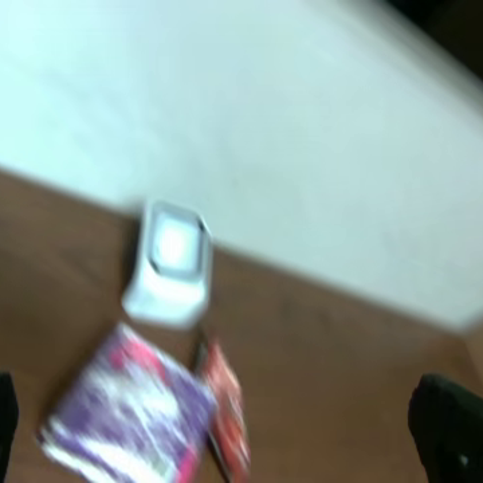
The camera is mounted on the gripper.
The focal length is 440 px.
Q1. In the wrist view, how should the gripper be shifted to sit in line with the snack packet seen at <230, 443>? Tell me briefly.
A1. 1.9cm right and 31.2cm down in the gripper frame.

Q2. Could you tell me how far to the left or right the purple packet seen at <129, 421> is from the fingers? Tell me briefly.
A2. Something like 7.1cm left.

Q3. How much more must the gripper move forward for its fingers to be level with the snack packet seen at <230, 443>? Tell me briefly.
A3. About 24.1cm along the axis.

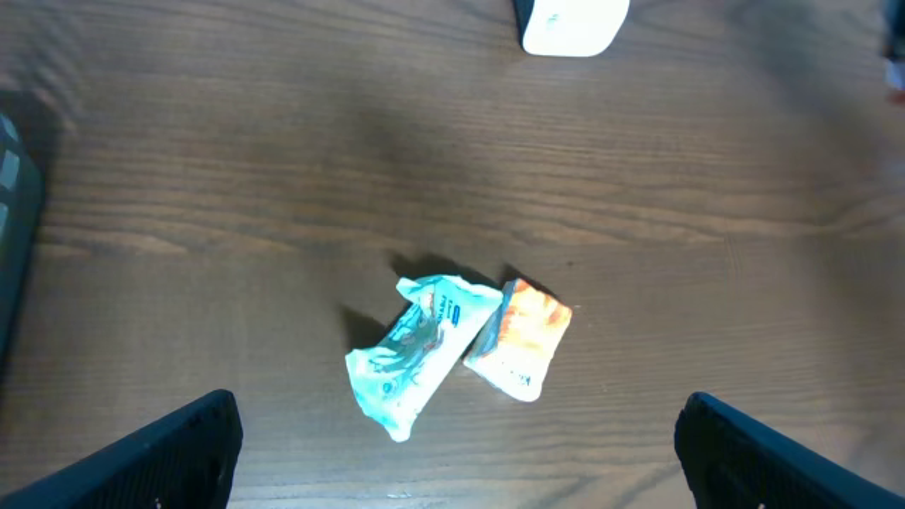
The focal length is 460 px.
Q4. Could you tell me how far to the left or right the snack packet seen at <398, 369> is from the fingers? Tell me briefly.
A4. Something like 3.8cm left.

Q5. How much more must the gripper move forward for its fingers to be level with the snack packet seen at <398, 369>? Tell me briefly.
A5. About 16.3cm along the axis.

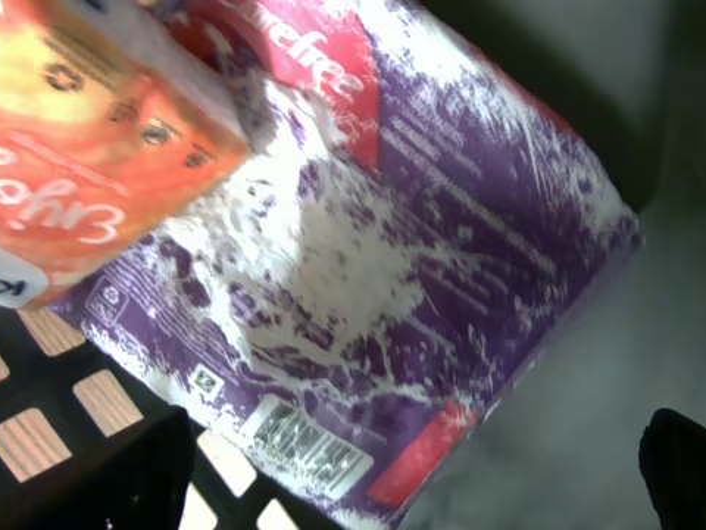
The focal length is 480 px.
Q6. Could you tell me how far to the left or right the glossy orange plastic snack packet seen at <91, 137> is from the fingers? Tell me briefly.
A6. Something like 5.7cm left.

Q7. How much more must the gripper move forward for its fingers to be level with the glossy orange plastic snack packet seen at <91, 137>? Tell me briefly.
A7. About 1.5cm along the axis.

